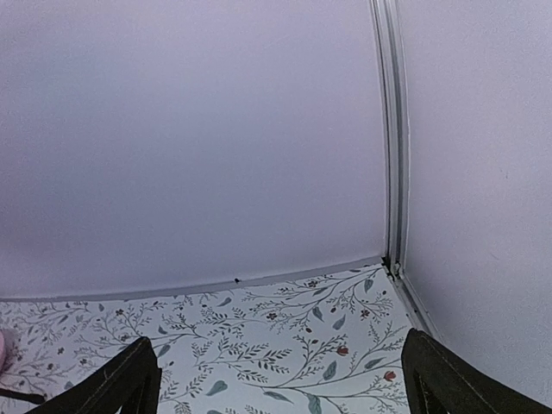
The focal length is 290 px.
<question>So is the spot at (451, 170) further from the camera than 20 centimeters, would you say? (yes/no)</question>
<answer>yes</answer>
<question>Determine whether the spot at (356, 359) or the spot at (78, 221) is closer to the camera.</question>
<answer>I'd say the spot at (356, 359).</answer>
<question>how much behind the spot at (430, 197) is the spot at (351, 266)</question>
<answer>by 13.4 centimeters</answer>
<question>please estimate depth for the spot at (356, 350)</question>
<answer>Roughly 34.8 centimeters.</answer>
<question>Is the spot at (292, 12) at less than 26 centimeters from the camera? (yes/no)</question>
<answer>no</answer>
